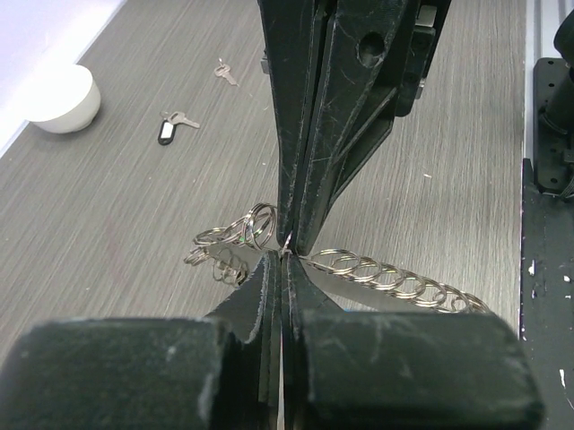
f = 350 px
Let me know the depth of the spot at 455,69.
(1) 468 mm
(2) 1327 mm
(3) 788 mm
1
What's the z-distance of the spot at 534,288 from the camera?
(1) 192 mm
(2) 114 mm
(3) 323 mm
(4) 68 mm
3
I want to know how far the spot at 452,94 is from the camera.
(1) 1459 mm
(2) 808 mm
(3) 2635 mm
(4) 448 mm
4
